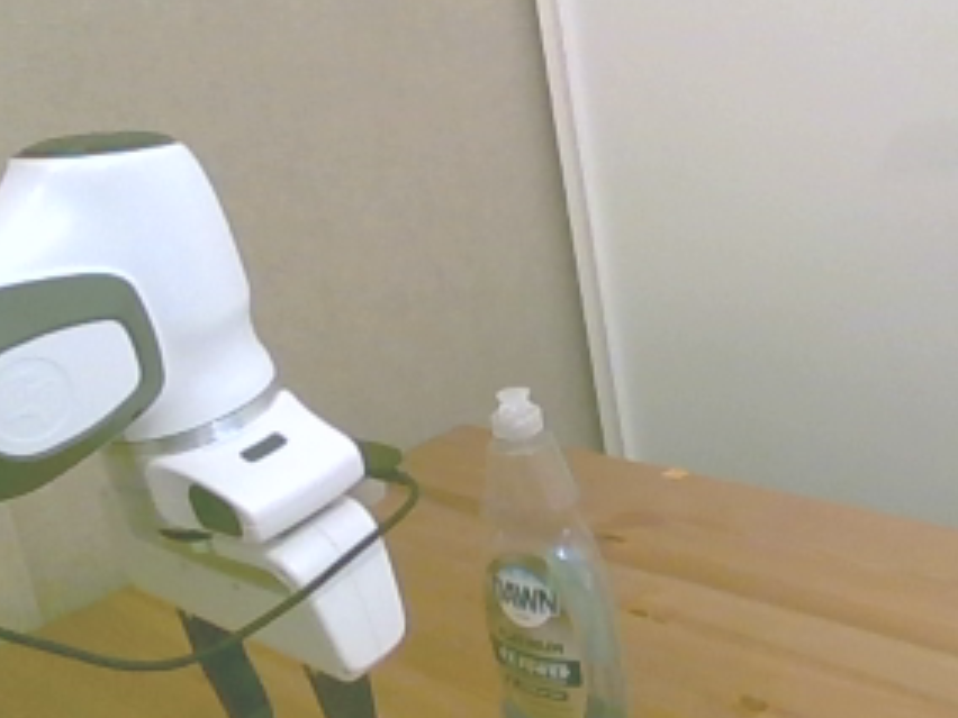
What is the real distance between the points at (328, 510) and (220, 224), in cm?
13.8
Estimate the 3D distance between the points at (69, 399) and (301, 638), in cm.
16.2
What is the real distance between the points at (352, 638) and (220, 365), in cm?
13.6
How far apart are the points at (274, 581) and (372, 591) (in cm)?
5.0
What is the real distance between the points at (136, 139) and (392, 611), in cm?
24.0
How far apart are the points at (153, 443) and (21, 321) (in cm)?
10.0
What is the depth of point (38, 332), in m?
0.518
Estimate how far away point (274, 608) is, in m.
0.623
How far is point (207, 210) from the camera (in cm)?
59.4
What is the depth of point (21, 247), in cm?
53.8
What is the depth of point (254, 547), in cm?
59.2
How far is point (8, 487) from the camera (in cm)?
52.6
